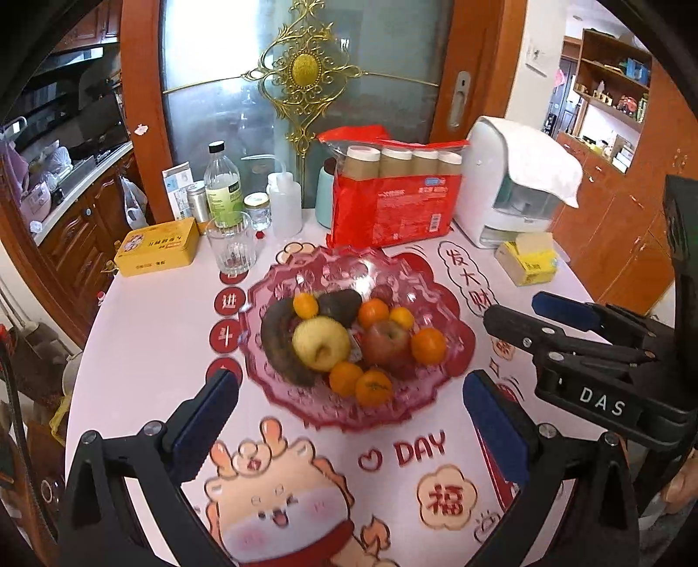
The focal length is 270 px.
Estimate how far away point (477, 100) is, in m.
0.447
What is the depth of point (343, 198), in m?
0.425
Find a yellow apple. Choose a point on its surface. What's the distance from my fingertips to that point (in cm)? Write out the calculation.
Where the fingertips would meet: pixel (346, 365), depth ≈ 13.1 cm
Yellow apple: pixel (320, 344), depth ≈ 30.7 cm
Ahead = object depth - fingertip depth = 30.7 - 13.1 = 17.6 cm
Right of the fingertips ≈ -3.1 cm
Down from the fingertips ≈ 2.2 cm
Straight-line distance = √(ahead² + right² + down²) = √(17.6² + (-3.1)² + 2.2²) = 18.0 cm
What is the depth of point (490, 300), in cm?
45.9
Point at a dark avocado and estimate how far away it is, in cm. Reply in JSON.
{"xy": [340, 301], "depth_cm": 36.1}
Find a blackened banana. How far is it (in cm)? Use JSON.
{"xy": [279, 344], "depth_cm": 29.8}
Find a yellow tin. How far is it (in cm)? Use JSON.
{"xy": [159, 246], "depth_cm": 41.7}
